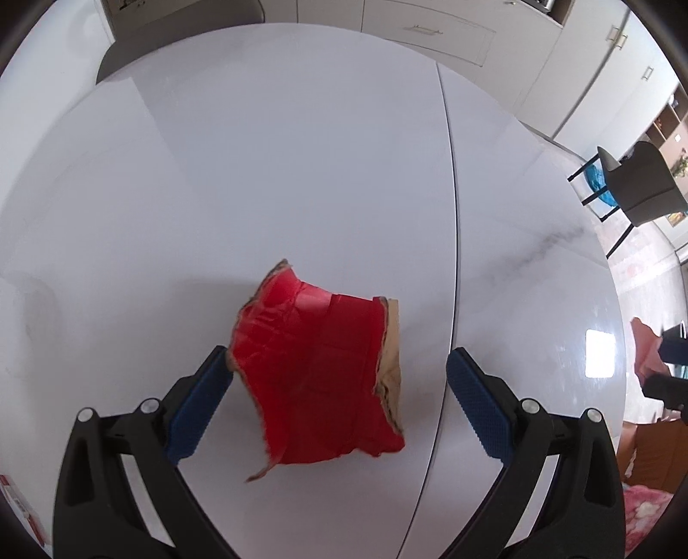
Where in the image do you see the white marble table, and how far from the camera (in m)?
(280,171), 0.173 m

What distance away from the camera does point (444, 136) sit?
0.646ft

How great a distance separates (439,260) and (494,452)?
0.116 meters

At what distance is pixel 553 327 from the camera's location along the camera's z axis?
143 mm

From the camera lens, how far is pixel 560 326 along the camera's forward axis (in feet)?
0.472

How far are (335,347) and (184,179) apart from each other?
0.566 ft

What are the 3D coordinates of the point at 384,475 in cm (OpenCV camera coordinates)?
(2.4, 10.5, 11.2)

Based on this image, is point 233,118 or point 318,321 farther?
point 233,118

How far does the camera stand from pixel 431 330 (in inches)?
5.53

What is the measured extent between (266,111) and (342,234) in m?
0.147

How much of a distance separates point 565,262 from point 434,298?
0.139m

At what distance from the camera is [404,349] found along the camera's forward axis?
136 mm

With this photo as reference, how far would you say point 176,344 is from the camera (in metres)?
0.131

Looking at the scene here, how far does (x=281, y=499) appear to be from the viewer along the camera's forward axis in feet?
0.344

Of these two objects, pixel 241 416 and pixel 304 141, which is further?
pixel 304 141

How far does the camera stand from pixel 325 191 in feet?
0.552

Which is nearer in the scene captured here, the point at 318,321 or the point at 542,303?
the point at 318,321

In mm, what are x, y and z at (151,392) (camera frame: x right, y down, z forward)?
(-113, 68, 119)

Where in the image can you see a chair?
[636, 188]
